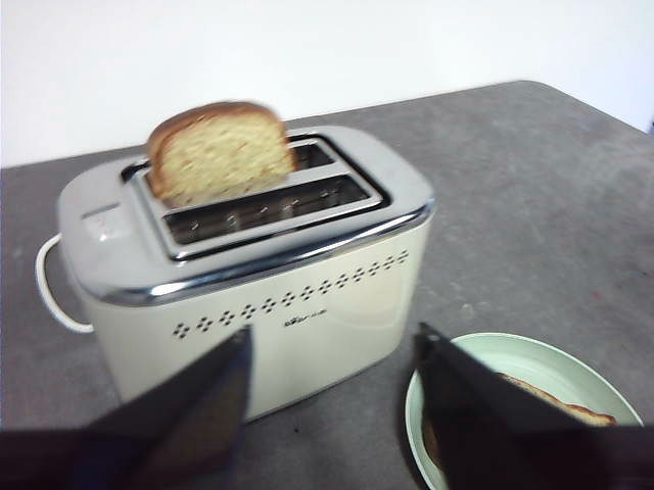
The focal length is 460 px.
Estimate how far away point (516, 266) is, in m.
0.565
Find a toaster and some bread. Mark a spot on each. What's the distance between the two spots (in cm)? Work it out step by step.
Toaster: at (308, 260), depth ≈ 28.3 cm
Bread: at (219, 150), depth ≈ 32.4 cm
Offset in the image plane ≈ 9.9 cm
Depth offset = 32.4 - 28.3 = 4.1 cm
Total distance = sqrt(offset in the image plane^2 + depth offset^2) = sqrt(9.9^2 + 4.1^2) = 10.7 cm
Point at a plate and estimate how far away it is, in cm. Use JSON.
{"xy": [523, 357], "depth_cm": 44.3}
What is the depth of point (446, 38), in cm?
88.3
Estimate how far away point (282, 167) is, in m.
0.353
